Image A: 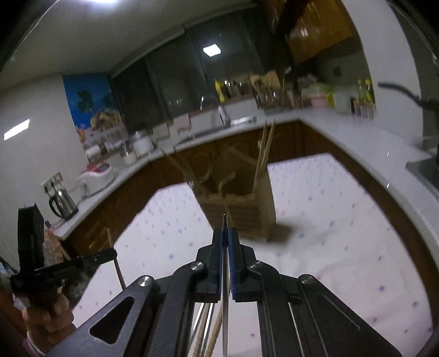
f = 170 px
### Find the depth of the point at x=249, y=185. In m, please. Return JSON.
{"value_m": 0.344}

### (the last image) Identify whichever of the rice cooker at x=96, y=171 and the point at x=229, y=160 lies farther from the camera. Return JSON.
{"value": "rice cooker at x=96, y=171"}

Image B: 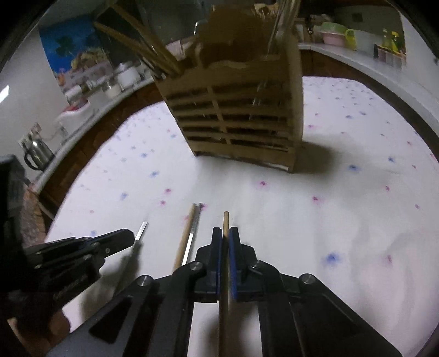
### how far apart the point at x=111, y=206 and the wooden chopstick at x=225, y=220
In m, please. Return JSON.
{"value_m": 0.193}

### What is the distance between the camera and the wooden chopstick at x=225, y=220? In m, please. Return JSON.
{"value_m": 0.139}

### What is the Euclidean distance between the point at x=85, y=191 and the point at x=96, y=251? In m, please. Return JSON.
{"value_m": 0.260}

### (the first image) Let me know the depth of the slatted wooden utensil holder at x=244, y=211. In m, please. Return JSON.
{"value_m": 0.311}

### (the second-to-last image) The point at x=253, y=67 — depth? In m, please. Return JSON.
{"value_m": 1.517}

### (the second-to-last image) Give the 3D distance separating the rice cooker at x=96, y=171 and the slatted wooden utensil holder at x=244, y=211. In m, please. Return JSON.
{"value_m": 1.254}

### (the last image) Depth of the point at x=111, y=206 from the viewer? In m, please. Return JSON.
{"value_m": 0.219}

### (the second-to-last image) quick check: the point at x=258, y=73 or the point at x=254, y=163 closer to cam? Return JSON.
{"value": "point at x=254, y=163"}

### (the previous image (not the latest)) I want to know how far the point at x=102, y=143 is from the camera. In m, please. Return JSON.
{"value_m": 1.568}

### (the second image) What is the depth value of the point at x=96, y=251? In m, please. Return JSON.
{"value_m": 0.110}

